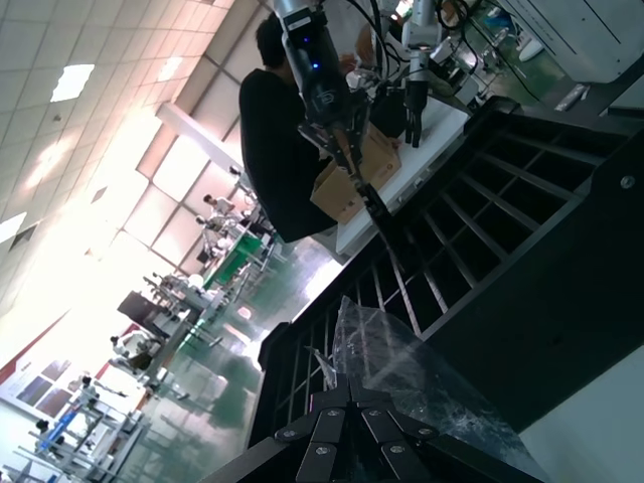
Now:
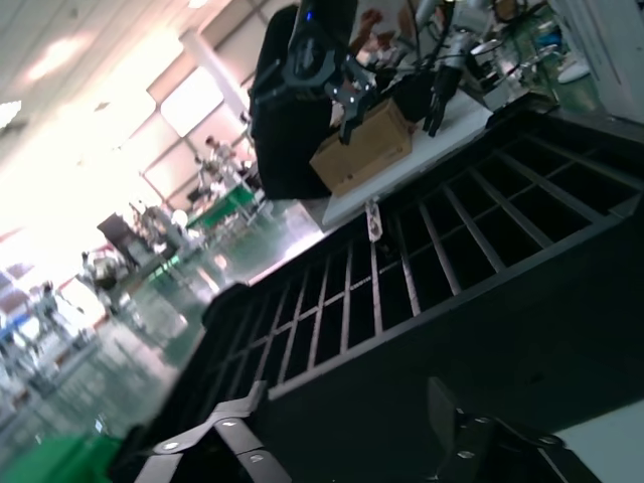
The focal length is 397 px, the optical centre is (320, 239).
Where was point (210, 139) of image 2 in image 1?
[208, 197]
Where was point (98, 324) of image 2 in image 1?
[141, 404]
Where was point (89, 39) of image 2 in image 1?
[74, 138]
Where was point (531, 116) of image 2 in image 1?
[500, 115]
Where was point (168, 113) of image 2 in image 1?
[161, 184]
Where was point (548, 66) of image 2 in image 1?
[507, 49]
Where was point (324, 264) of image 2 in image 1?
[355, 288]
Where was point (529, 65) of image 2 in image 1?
[489, 53]
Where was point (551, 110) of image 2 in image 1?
[515, 108]
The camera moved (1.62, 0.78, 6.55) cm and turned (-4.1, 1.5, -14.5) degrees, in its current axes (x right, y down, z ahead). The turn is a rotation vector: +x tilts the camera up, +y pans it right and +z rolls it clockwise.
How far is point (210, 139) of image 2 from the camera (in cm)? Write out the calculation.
Same point in image 1: (208, 197)
Lens distortion: small
With the camera's turn undone = (208, 197) rotated by (4.1, -1.5, 14.5) degrees = (213, 139)
Parallax in x = 213 - 210 = 3 px, too small to triangulate
Depth ≈ 732.8 cm
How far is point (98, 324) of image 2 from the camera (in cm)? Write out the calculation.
Same point in image 1: (141, 404)
Lens distortion: small
With the camera's turn undone = (141, 404) rotated by (4.1, -1.5, 14.5) degrees = (101, 324)
Parallax in x = 101 - 98 = 3 px, too small to triangulate
Depth ≈ 684.0 cm
